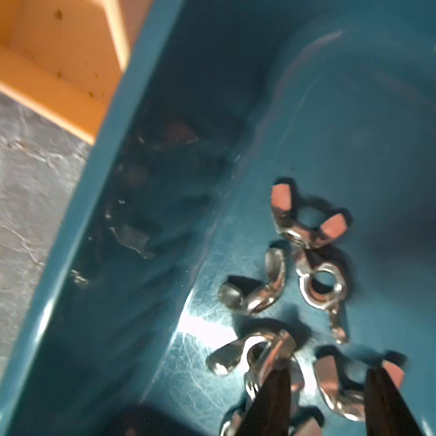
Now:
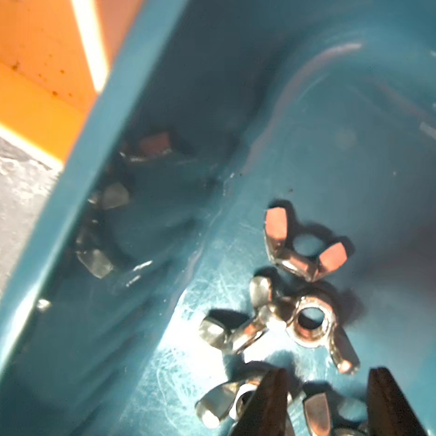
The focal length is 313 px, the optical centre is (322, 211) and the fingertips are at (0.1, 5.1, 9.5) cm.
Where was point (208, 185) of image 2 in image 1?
[219, 165]
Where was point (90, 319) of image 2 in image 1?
[120, 288]
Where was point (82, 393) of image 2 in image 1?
[112, 352]
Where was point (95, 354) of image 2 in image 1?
[125, 317]
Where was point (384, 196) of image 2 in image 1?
[380, 171]
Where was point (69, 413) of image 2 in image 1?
[100, 370]
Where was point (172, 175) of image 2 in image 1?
[187, 152]
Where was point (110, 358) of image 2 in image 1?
[142, 320]
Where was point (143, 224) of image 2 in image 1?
[163, 201]
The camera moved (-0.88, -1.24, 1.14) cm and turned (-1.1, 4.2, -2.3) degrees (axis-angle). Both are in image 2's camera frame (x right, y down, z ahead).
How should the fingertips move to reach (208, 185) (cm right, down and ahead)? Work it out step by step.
In image 1: (219, 165)
Lens distortion: small
Corrected for the turn = (219, 165) rotated by (1.1, -4.2, 2.3) degrees = (195, 153)
Disparity in y = 153 - 185 = -32 px
Pixels from centre = 153 - 211 = -58 px
Depth = (focal length * move down - pixels from centre * move ahead) / disparity = (313 * (-1.24) - (-58) * 1.14) / (-32) = (-388.12 - (-66.12)) / (-32) = -322 / (-32) = 10.1 cm
Right of the camera = (x - centre x) * depth / focal length = (208 - 322) * 10.1 / 313 = -3.7 cm
Down from the camera = (y - centre y) * depth / focal length = (185 - 211) * 10.1 / 313 = -0.8 cm
From the fingertips = (right, down, depth) - fingertips = (-3.7, -0.8, 10.1) - (0.1, 5.1, 9.5) = (-3.8, -5.9, 0.6) cm
Between the fingers? no
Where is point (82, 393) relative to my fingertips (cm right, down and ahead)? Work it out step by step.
In image 1: (112, 352)
Lens distortion: small
Corrected for the turn = (112, 352) rotated by (1.1, -4.2, 2.3) degrees = (73, 343)
Disparity in y = 343 - 393 = -50 px
Pixels from centre = 343 - 211 = 132 px
Depth = (focal length * move down - pixels from centre * move ahead) / disparity = (313 * (-1.24) - 132 * 1.14) / (-50) = (-388.12 - 150.48) / (-50) = -538.6 / (-50) = 10.8 cm
Right of the camera ≈ -8.3 cm
Down from the camera ≈ 5.9 cm
From the fingertips = (right, down, depth) - fingertips = (-8.3, 5.9, 10.8) - (0.1, 5.1, 9.5) = (-8.4, 0.8, 1.3) cm
Between the fingers? no
